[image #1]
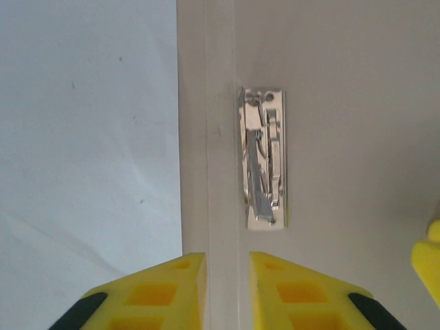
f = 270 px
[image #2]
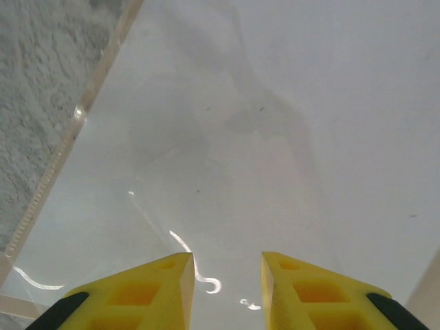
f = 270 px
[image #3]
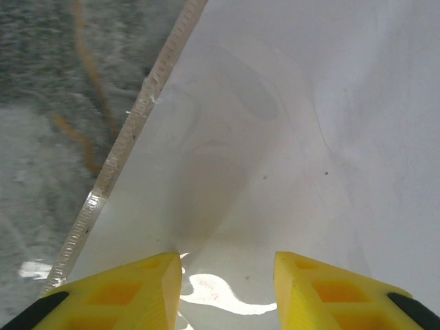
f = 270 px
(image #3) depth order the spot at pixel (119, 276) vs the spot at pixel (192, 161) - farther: The spot at pixel (192, 161)
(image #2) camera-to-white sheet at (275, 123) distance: 13.6 centimeters
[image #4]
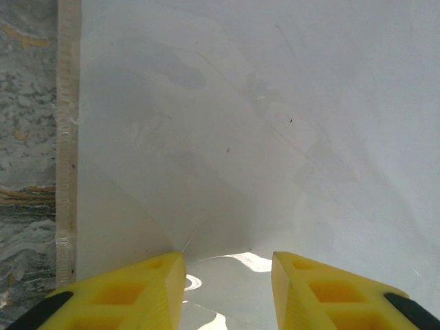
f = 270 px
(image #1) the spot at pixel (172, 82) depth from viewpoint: 18.7 centimeters
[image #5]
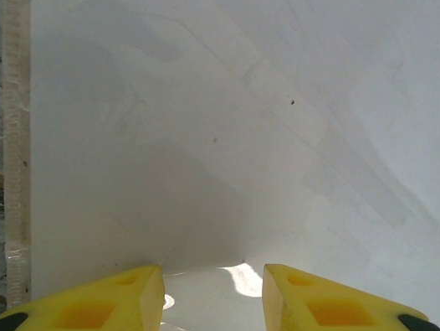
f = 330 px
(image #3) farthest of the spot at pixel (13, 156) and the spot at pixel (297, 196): The spot at pixel (297, 196)
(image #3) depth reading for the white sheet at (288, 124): 10.3 centimeters
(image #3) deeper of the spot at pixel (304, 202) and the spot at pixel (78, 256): The spot at pixel (304, 202)
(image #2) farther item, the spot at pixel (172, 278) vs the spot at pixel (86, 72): The spot at pixel (86, 72)
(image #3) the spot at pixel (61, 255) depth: 8.2 centimeters
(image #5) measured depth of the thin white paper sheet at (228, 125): 8.9 centimeters
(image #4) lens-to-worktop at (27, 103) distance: 6.8 centimeters
